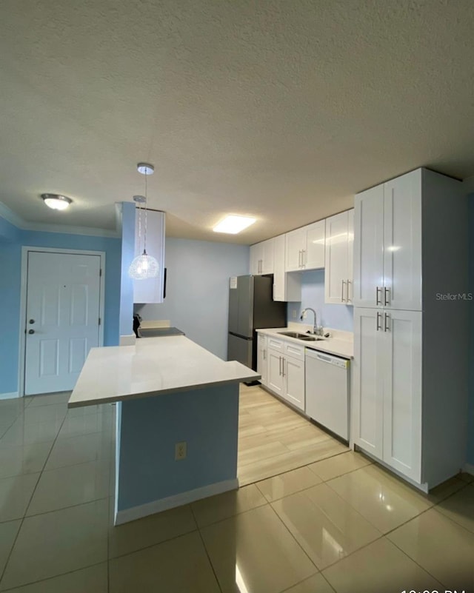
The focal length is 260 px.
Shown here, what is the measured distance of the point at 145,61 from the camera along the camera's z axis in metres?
1.06

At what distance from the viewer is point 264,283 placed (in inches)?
166

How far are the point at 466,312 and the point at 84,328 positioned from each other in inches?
184

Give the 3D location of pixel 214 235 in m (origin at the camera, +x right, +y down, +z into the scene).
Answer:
(-0.37, -0.99, 4.23)

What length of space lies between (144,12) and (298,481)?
2822 mm

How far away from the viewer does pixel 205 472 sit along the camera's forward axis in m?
1.90

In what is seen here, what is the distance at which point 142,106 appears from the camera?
132 centimetres

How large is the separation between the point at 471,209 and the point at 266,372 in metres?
2.95

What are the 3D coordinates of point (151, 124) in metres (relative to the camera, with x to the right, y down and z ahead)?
(-0.48, -0.96, 1.46)

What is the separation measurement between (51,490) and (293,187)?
305cm

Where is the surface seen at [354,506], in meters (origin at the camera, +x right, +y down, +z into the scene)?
(0.82, 1.47, 1.82)

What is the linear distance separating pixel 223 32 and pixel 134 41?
340mm

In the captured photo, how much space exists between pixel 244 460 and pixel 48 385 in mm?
3191

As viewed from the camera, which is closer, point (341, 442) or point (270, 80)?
point (270, 80)

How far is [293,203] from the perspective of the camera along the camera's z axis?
8.89 ft

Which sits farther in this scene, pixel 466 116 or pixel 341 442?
pixel 341 442

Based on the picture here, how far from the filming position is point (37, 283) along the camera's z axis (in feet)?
12.4

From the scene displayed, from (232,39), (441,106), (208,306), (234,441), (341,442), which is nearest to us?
(232,39)

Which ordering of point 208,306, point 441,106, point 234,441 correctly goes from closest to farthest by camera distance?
1. point 441,106
2. point 234,441
3. point 208,306

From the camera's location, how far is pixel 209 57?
1.05 m

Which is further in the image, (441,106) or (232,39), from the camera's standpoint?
(441,106)

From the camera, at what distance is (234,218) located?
3.25 meters

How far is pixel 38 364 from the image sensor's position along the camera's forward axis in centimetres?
376
